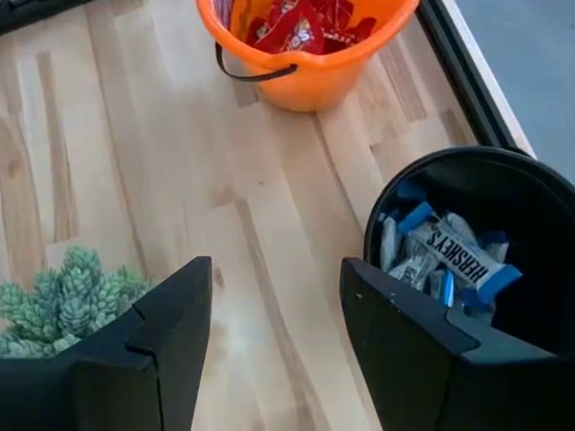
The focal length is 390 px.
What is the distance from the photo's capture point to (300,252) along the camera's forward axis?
37.5 cm

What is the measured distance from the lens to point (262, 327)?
362 mm

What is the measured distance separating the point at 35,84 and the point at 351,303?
1.596 feet

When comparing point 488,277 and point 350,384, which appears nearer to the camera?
point 488,277

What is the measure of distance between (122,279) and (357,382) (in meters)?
0.220

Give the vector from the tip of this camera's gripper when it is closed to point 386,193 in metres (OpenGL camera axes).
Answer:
(0.065, 0.033, -0.159)

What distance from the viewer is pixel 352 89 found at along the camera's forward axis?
406mm

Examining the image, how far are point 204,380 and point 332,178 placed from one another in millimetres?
225

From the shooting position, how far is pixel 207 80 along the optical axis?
1.375 ft

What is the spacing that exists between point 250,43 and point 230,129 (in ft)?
0.283

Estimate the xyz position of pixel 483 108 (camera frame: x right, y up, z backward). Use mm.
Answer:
(183, 101, -384)

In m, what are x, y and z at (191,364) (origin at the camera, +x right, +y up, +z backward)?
(-0.020, -0.031, -0.078)

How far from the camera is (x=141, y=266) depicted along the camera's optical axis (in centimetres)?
37.8

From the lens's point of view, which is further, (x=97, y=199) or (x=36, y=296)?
(x=97, y=199)

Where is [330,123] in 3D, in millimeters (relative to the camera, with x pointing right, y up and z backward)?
(42, 93, -401)

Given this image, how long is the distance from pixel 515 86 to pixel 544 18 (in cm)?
26.7

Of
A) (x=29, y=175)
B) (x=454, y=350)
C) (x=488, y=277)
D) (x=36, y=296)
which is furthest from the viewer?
(x=29, y=175)

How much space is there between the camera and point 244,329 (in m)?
0.362

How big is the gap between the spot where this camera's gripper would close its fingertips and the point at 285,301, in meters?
0.264

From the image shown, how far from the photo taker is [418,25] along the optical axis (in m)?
0.419

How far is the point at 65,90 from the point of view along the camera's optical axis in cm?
42.5

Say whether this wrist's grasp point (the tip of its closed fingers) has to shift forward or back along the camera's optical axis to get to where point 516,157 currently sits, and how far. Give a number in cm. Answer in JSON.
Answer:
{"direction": "forward", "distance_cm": 15.5}

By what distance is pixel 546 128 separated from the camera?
1.244 meters

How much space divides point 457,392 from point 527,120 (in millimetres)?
1416

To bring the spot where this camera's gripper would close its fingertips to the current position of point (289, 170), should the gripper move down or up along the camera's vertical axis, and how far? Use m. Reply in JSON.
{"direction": "up", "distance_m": 0.063}

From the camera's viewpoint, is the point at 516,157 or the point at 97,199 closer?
the point at 516,157

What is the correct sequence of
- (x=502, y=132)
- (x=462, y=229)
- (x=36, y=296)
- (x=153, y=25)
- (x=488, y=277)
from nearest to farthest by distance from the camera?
1. (x=36, y=296)
2. (x=488, y=277)
3. (x=462, y=229)
4. (x=502, y=132)
5. (x=153, y=25)
